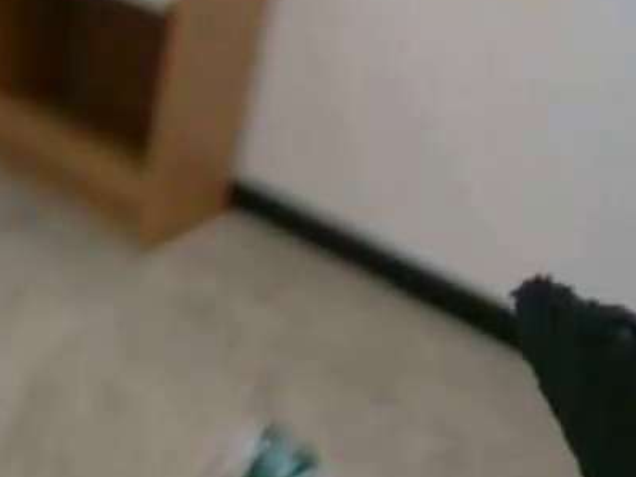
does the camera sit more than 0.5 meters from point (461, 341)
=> Yes.
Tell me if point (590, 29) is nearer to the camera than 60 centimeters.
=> No.
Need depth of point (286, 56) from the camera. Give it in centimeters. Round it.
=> About 137 centimeters.
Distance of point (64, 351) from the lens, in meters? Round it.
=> About 0.85 meters.
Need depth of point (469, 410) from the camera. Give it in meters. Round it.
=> About 1.09 meters.
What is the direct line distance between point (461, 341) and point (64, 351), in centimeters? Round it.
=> About 65 centimeters.
